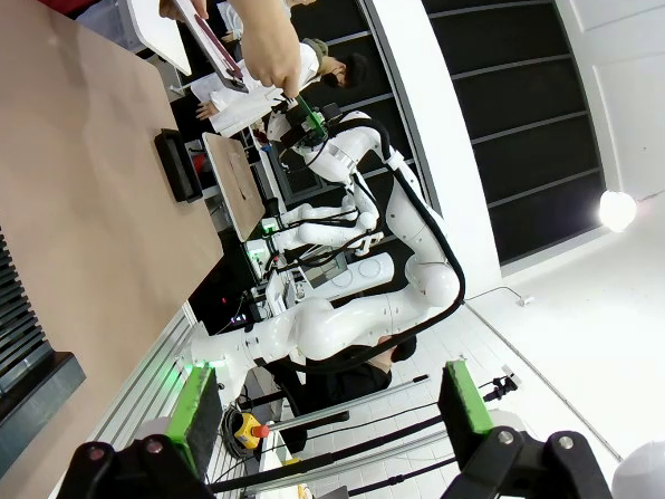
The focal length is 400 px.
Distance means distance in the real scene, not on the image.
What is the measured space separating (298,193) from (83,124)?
4.38m

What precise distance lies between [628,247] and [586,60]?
105.08 inches

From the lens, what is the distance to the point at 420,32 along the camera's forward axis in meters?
4.33

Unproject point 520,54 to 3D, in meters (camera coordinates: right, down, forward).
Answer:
(2.552, -2.672, 4.660)

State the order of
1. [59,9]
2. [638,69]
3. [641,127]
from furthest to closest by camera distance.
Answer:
1. [641,127]
2. [638,69]
3. [59,9]

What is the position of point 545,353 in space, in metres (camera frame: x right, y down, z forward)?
(2.118, 1.024, 3.559)

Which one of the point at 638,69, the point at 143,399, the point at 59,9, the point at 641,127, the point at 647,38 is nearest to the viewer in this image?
the point at 59,9

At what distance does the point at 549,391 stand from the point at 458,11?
4565 millimetres

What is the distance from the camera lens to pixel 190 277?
2.722 ft

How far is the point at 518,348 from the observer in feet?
12.55

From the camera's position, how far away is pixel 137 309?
563mm

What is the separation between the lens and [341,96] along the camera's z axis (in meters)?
4.76

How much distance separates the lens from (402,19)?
4.27 meters

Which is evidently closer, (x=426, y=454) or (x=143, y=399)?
(x=143, y=399)

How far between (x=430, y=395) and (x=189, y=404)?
3977 mm

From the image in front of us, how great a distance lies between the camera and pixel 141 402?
0.71 meters

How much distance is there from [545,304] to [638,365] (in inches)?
63.96

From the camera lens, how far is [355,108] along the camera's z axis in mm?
4826

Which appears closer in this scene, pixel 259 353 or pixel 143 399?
pixel 143 399

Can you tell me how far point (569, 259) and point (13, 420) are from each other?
6.00m

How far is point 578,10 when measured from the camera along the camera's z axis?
4.06m

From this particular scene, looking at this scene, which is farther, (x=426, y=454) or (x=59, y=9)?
(x=426, y=454)

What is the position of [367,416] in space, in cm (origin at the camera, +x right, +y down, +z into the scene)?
(34.6, 164.3, 373.8)
